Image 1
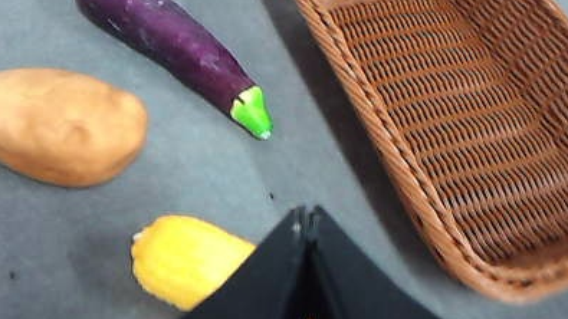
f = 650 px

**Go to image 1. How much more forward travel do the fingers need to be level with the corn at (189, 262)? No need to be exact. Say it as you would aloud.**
fifteen centimetres

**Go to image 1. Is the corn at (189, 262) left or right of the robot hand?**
left

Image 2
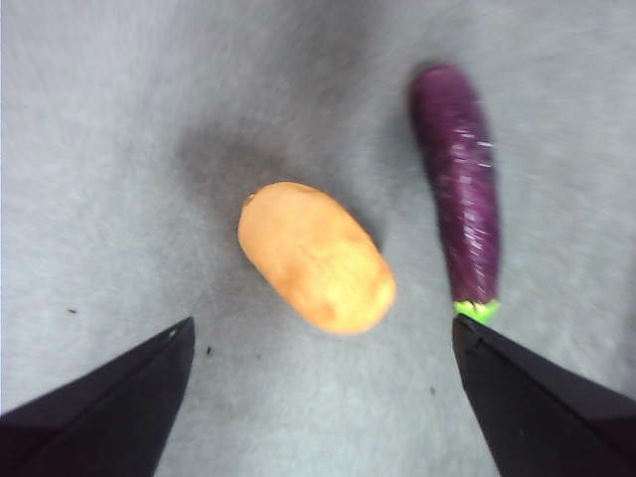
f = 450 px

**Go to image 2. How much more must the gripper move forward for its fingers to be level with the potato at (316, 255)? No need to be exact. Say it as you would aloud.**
nine centimetres

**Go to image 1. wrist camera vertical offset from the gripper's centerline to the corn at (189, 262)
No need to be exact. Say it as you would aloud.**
down by twelve centimetres

